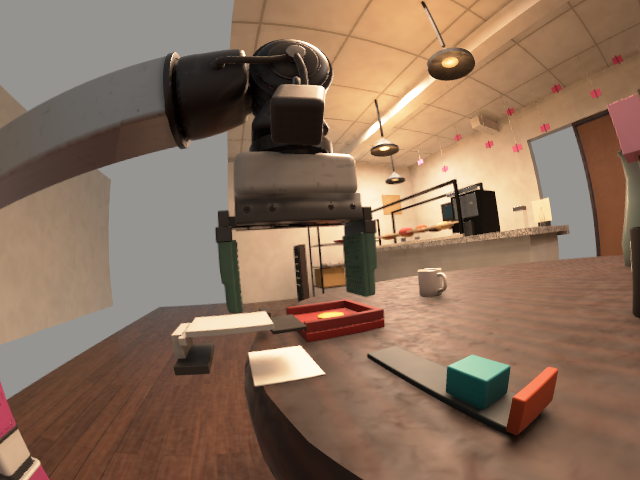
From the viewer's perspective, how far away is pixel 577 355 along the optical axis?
7.53 inches

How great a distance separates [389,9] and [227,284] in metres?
3.118

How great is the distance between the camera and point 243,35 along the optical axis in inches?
88.65

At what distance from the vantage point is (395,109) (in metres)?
3.878

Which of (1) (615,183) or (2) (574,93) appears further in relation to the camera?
(2) (574,93)

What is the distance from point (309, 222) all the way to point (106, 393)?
2223 millimetres

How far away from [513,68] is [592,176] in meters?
2.135

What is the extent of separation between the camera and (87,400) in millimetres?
1126

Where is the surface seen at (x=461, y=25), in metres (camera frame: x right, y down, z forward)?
(1.620, -2.456, 2.065)

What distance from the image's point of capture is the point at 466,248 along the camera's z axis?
265.1 cm

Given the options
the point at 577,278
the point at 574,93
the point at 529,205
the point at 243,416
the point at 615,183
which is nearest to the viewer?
the point at 577,278

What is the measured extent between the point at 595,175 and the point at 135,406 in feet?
20.099

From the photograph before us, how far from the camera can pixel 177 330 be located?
0.305 m

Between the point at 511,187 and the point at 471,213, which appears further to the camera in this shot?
the point at 511,187

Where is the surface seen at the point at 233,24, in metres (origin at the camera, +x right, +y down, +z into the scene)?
(-0.901, -2.244, 2.054)

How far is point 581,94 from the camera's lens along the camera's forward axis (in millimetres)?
2420

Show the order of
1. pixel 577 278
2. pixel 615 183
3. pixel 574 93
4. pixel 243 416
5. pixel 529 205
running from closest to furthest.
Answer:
pixel 577 278 < pixel 243 416 < pixel 615 183 < pixel 574 93 < pixel 529 205

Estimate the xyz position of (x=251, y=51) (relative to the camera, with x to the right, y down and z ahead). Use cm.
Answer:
(-80.7, -222.0, 254.4)

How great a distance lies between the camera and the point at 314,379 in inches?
11.74

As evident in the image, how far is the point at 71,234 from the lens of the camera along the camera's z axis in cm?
374.4

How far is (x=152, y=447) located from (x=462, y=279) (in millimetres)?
1692

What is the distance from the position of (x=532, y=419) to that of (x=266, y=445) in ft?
0.824

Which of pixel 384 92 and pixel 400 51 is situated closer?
pixel 400 51
